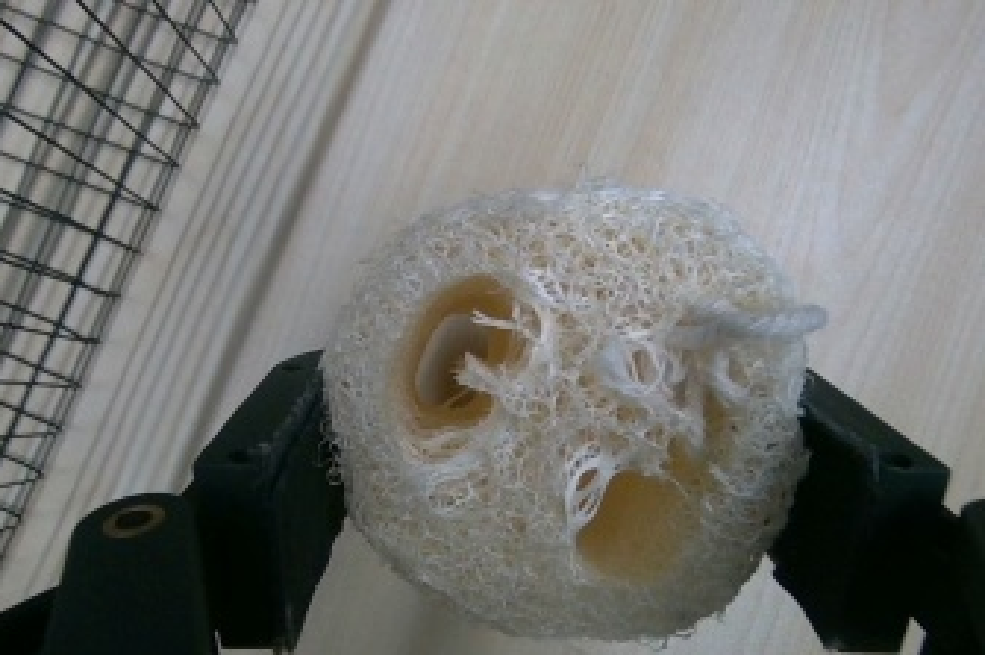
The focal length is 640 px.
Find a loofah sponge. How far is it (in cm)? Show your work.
Location: (563, 359)
Edge pixels: (327, 380), (797, 439)
Span in pixels = sqrt((797 - 327)^2 + (439 - 380)^2) = 474 px
Real span ≈ 6.0 cm
Depth = focal length * real span / span in pixels = 640 * 6.0 / 474 = 8.1 cm
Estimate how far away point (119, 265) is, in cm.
17.8
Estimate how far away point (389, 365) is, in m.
0.08
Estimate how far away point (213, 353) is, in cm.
17.6
